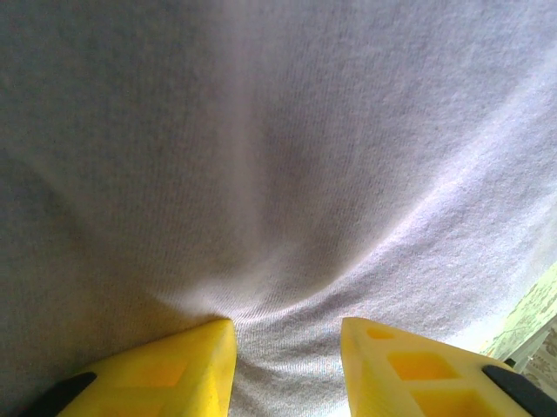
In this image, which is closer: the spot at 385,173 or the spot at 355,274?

the spot at 385,173

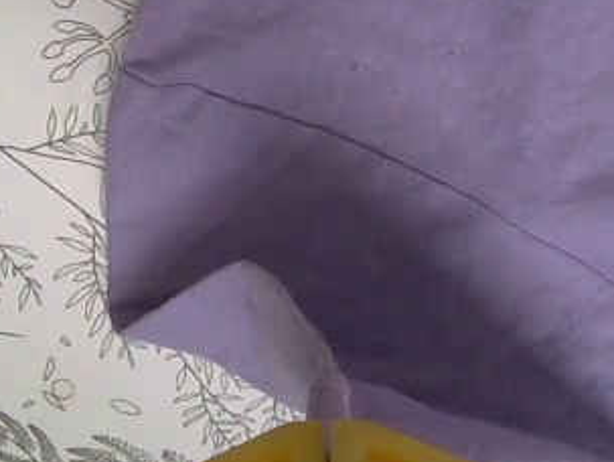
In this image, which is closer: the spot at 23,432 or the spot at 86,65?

the spot at 86,65

